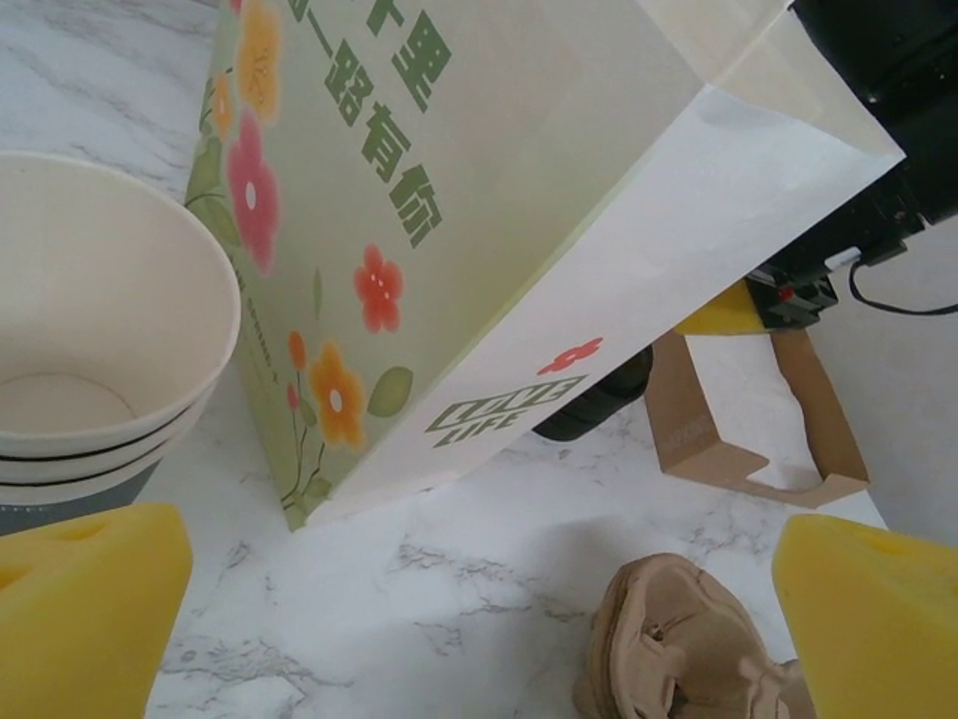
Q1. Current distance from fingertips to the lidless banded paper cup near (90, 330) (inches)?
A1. 7.4 in

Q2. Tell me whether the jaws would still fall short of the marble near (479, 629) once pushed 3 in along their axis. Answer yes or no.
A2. yes

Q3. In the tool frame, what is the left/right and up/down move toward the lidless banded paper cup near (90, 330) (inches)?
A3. 5.7 in to the left, then 0.9 in down

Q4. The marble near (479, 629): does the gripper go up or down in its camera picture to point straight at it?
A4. down

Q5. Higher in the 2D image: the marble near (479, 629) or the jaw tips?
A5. the jaw tips

